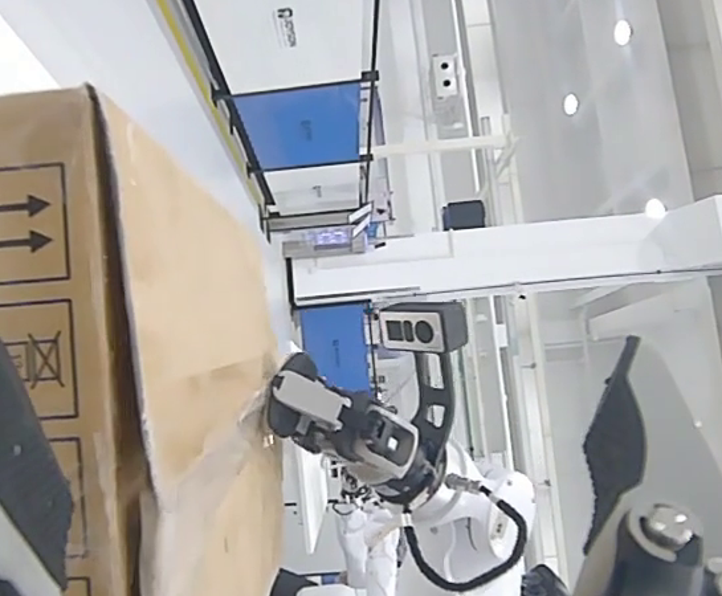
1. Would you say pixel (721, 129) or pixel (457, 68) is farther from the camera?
pixel (457, 68)
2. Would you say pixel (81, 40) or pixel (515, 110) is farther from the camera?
pixel (515, 110)
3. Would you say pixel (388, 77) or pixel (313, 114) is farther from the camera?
pixel (388, 77)
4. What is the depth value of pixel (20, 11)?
166 centimetres
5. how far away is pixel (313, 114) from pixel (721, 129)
330 centimetres
